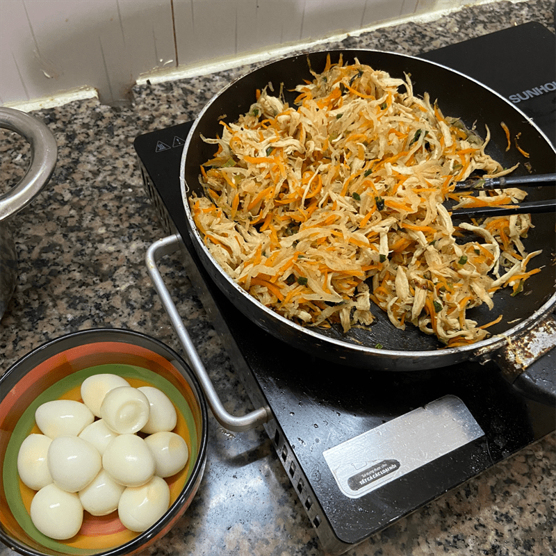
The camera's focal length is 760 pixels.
(1) the stir-fried filling how wide
Solution: 22.1 cm.
(2) how long is the thing, the peeled quail egg seen at (34, 461)
Solution: 2.9 cm.
